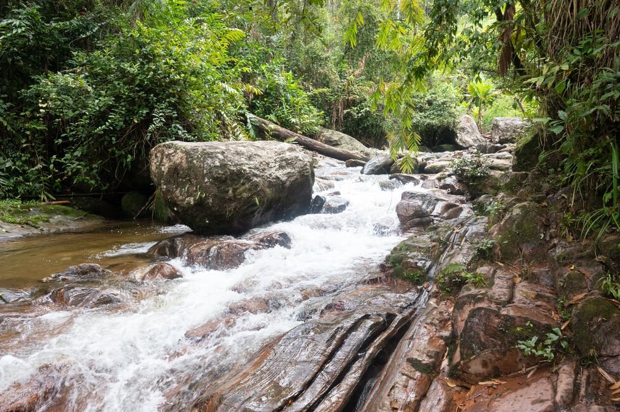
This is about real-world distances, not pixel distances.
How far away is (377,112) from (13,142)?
44.1ft

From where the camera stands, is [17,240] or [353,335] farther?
[17,240]

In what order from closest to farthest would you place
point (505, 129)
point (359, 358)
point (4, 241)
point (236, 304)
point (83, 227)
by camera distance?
1. point (359, 358)
2. point (236, 304)
3. point (4, 241)
4. point (83, 227)
5. point (505, 129)

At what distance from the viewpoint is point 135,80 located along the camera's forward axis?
768 cm

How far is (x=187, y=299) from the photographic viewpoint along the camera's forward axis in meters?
4.33

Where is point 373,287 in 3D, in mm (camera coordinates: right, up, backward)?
(701, -912, -4116)

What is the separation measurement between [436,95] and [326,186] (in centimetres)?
937

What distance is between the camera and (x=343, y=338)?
292 centimetres

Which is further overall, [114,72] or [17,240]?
[114,72]

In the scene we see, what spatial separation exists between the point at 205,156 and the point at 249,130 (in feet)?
14.3

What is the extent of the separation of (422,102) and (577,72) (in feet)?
46.1

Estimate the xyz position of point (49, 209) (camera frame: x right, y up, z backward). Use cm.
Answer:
(-563, -8, -760)

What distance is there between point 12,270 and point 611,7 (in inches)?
264

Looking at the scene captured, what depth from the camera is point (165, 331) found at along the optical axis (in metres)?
3.60

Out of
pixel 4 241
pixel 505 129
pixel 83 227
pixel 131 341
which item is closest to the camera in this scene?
pixel 131 341

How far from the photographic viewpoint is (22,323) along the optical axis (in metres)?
3.52

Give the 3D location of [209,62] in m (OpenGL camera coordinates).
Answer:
(-2.33, 3.33, -8.37)

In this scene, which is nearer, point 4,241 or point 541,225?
point 541,225

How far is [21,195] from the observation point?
25.4ft

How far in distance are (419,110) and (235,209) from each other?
1233cm

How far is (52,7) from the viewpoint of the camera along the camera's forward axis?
923 cm

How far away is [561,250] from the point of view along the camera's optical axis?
2.65 meters

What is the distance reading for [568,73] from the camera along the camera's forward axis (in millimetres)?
2456
